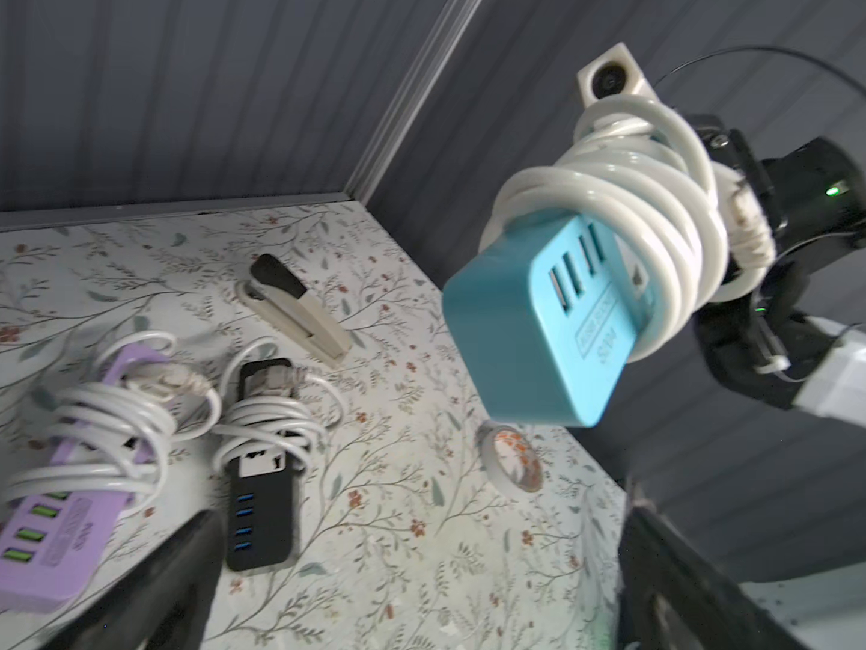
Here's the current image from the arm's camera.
Prompt: How far does the black power strip @ (x=258, y=501) sit from the gripper fingertips in meters? Just the number.
Response: 0.263

Prompt: Along the gripper's forward direction, how far do the fingertips have left to the purple power strip @ (x=48, y=540) in meters? Just the number.
Response: 0.081

Prompt: The purple power strip @ (x=48, y=540) right of the gripper? Answer yes or no.
Response: no

